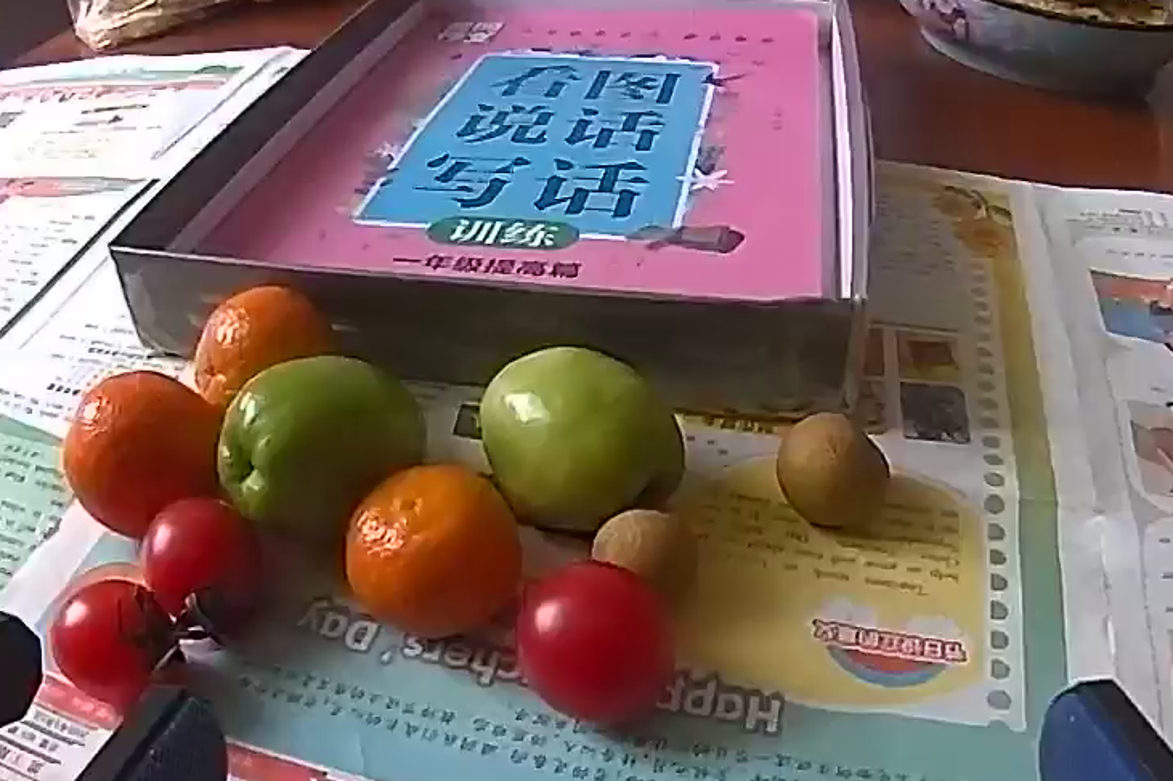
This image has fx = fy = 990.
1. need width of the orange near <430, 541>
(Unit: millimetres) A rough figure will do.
37 millimetres
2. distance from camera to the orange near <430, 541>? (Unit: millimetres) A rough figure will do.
197 millimetres
